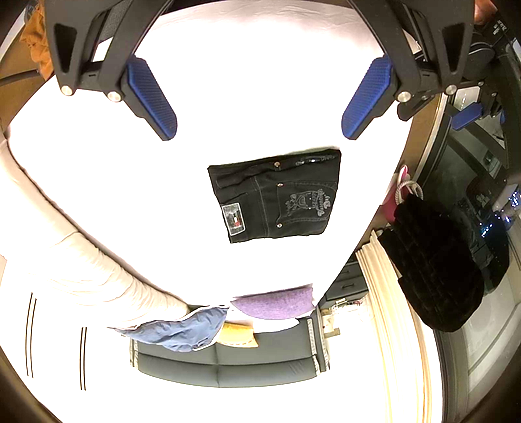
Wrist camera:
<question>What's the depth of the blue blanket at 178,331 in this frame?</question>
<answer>110.0cm</answer>
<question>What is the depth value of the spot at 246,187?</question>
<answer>42.0cm</answer>
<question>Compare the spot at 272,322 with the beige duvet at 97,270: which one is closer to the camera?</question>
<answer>The beige duvet at 97,270</answer>
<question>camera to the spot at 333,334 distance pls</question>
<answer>168.0cm</answer>
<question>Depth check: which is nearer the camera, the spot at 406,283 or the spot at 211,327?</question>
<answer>The spot at 406,283</answer>
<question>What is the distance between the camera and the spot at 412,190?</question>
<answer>109.1cm</answer>
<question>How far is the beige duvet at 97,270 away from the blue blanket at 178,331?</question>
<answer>88.3cm</answer>
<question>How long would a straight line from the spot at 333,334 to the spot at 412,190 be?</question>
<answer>165.6cm</answer>
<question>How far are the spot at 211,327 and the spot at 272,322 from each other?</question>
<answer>50.4cm</answer>
